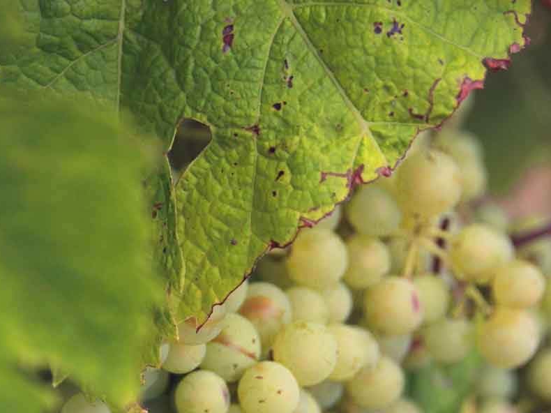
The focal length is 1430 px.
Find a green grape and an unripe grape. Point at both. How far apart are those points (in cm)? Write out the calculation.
Green grape: at (427, 184), depth ≈ 33.2 cm
Unripe grape: at (233, 349), depth ≈ 30.6 cm
Gap in the image plane ≈ 6.0 cm
Depth gap = 33.2 − 30.6 = 2.6 cm
Total distance = √(gap in the image plane² + depth gap²) = √(6.0² + 2.6²) = 6.5 cm
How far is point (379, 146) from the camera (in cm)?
28.3
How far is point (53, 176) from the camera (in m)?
0.218
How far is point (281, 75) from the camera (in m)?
0.283
